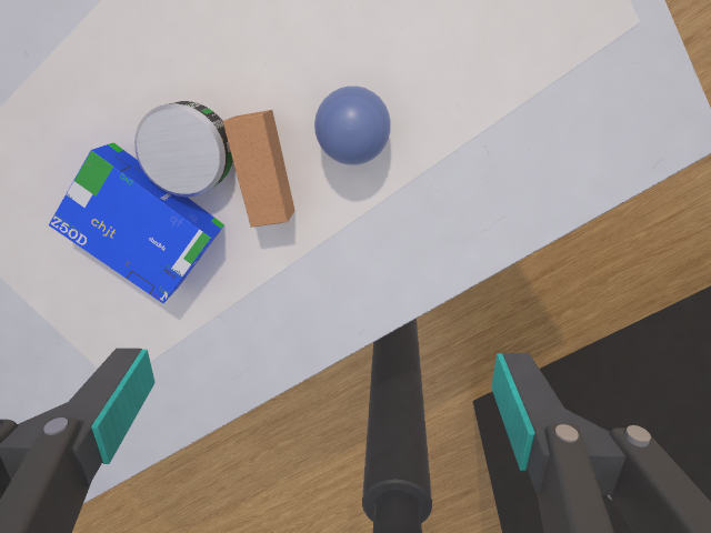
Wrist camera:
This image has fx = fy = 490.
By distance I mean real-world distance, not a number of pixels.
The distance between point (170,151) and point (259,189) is 8.7 cm.
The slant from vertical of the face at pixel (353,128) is 82 deg.
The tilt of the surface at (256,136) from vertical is 90 deg.
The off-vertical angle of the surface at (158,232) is 90 deg.
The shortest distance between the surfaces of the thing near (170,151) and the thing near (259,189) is 0.7 cm.
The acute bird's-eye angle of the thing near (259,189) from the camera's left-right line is 80 deg.
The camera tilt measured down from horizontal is 66 deg.
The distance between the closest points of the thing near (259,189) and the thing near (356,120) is 4.2 cm.
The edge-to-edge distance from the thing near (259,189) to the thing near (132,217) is 4.0 cm.
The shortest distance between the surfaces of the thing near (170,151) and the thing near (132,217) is 0.5 cm.
